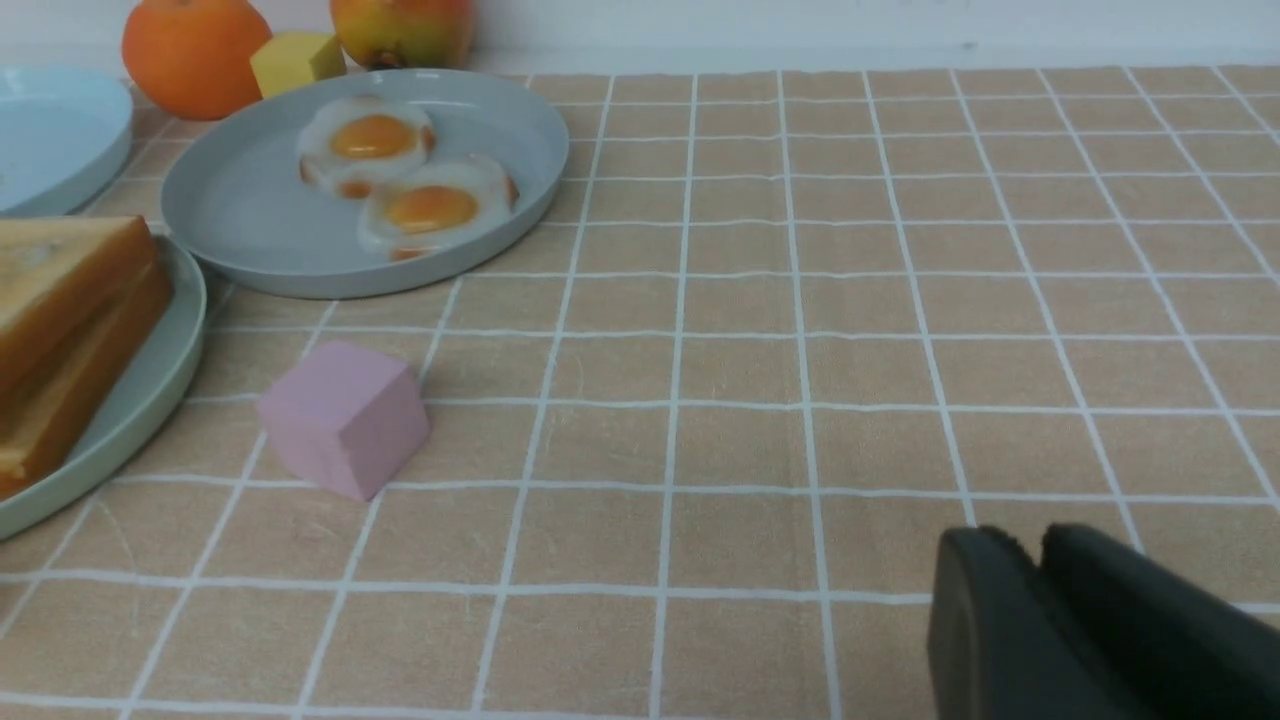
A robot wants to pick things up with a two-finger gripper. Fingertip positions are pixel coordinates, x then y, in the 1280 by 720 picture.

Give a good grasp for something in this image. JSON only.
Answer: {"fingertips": [[252, 510], [442, 375]]}

